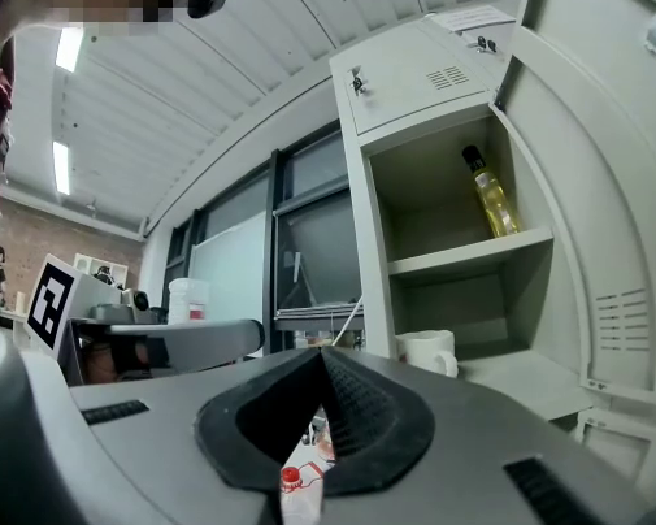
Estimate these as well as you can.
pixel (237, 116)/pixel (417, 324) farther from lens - pixel (237, 116)
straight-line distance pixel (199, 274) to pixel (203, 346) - 253 cm
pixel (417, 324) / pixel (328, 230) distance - 94 cm
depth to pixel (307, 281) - 144 cm
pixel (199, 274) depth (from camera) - 214 cm
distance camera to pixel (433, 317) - 57 cm
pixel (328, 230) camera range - 137 cm
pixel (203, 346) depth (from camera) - 11 cm
